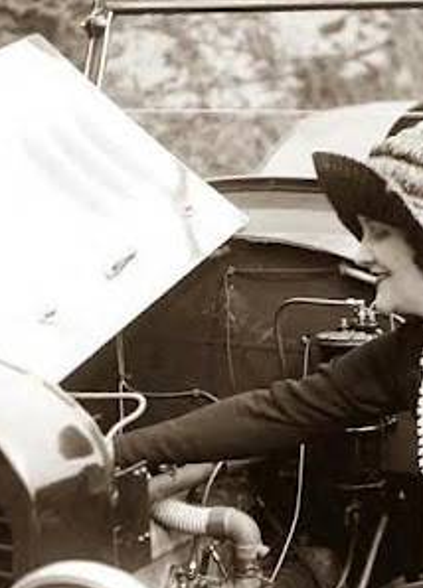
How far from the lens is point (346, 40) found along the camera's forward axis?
16.3 ft

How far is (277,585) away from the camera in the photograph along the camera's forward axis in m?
2.66

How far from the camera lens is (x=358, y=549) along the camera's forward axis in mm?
2865

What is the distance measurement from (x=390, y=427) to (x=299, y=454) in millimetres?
195

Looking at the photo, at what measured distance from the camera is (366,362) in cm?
245

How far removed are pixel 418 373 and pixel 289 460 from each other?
545 millimetres

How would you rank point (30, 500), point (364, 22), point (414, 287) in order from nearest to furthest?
1. point (30, 500)
2. point (414, 287)
3. point (364, 22)

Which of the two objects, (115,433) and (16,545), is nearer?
(16,545)

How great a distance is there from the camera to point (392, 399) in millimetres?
2451

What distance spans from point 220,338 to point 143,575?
919 millimetres

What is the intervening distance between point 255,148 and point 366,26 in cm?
148

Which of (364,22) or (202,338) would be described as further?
(364,22)

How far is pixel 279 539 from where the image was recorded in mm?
2809

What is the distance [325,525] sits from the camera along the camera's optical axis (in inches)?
112

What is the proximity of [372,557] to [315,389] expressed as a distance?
1.55 ft

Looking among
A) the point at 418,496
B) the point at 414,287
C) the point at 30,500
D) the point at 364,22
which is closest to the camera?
the point at 30,500

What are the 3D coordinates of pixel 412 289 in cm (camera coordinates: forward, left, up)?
(226, -32, 1)

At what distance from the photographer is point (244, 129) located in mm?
3515

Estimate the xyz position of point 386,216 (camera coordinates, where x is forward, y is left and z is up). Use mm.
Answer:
(2221, -273, 122)

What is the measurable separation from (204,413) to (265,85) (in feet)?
4.95

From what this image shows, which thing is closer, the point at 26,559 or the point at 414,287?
the point at 26,559

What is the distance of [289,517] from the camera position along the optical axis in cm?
286

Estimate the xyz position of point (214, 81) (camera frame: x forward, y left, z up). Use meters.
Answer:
(3.83, -0.01, 0.58)
